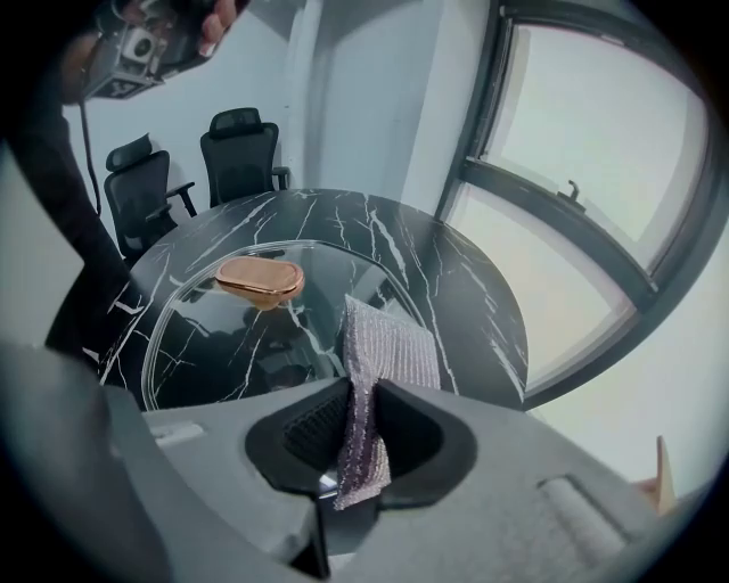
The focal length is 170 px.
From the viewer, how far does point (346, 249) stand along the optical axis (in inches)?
11.13

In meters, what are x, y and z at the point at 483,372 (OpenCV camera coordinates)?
(0.127, 0.089, 0.156)

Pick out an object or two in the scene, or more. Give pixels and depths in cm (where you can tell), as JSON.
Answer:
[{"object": "silvery cloth", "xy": [381, 352]}, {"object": "lid", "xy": [216, 342], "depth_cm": 13.6}, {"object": "knob", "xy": [259, 279], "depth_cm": 11.1}]

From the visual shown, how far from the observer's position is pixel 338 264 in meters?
0.25

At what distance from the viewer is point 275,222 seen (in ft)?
1.08

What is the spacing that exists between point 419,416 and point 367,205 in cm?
52.3

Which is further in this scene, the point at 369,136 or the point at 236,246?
the point at 369,136

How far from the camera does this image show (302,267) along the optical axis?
0.24 metres

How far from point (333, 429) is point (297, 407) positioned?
33mm

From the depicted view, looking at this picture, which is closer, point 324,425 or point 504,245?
point 324,425

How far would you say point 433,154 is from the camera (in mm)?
491

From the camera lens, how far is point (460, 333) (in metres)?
0.19

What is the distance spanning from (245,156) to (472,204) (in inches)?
53.35

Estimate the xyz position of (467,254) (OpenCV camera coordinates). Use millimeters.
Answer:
(226, -84, 348)

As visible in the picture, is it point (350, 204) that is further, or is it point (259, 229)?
point (350, 204)

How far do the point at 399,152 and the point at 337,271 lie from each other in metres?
0.53

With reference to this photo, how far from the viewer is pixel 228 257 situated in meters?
0.23

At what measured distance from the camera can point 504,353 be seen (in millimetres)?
175
